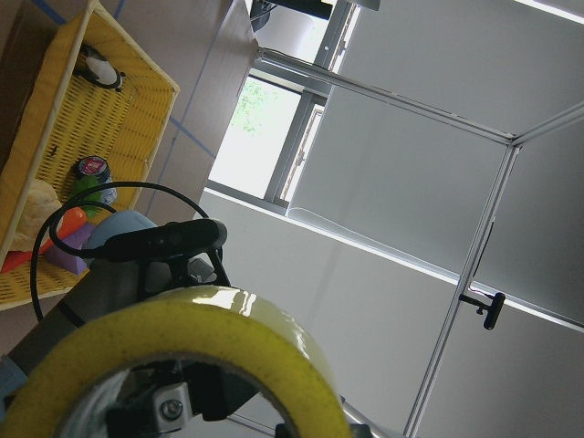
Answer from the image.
The nearer to the camera, of the spot at (32, 24) and the spot at (394, 286), is the spot at (32, 24).
The real-world distance between the spot at (140, 380) and the spot at (67, 378) is approximately 10 cm.
The camera's distance to the spot at (140, 380) comes out to 21 cm.
Along the camera's viewing axis, the spot at (67, 378) is 12 cm out.
